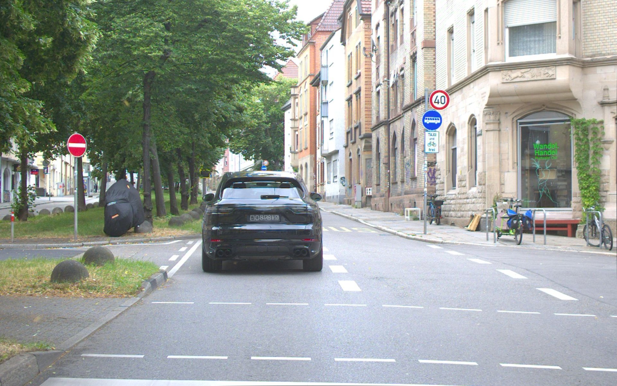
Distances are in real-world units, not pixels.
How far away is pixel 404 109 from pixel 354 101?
2360 cm

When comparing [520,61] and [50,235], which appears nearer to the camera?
[50,235]

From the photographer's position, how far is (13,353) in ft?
27.5

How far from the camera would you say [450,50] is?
40.6 metres

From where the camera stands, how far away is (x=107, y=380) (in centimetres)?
828

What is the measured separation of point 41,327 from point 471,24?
28138mm

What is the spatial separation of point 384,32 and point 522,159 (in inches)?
1120

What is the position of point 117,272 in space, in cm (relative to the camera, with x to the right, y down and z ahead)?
(-253, 111, 1471)

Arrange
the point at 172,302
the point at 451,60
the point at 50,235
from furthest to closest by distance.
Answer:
the point at 451,60 > the point at 50,235 > the point at 172,302

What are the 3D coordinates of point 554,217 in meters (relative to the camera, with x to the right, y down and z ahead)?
(7.27, 0.84, 32.23)

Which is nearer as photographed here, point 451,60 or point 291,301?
point 291,301

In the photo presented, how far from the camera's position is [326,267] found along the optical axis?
57.7 ft

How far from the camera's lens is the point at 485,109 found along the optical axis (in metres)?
34.6

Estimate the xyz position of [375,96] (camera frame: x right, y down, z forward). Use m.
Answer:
(4.08, -5.39, 64.75)

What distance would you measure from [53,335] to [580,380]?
481 centimetres

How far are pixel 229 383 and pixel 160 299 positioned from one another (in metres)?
5.77

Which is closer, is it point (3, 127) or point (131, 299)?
point (131, 299)

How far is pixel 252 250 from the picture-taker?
1683 centimetres

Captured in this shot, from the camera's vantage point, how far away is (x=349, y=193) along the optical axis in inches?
3075

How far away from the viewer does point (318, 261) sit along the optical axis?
17254 mm

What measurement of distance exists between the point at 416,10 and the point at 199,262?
30953mm

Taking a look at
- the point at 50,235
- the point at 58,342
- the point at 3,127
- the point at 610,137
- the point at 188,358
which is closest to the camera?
the point at 188,358

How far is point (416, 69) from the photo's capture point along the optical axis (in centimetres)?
4906
